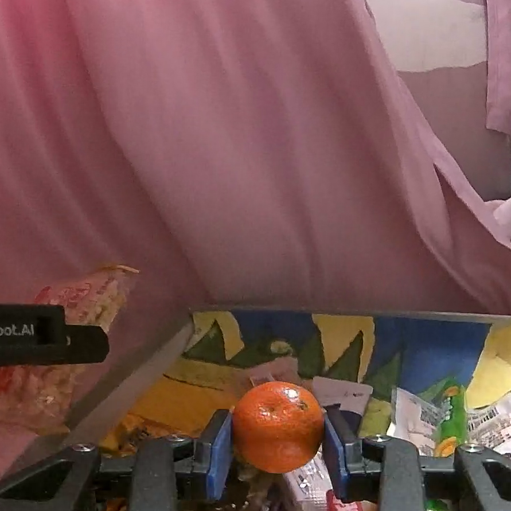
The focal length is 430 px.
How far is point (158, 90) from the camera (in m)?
0.313
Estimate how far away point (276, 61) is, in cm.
34.8
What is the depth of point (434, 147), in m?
0.354
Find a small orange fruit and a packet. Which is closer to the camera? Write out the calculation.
Small orange fruit: at (277, 420), depth: about 12.9 cm
Packet: at (32, 397), depth: about 18.2 cm
Comparison: 12.9 < 18.2
Closer to the camera: small orange fruit
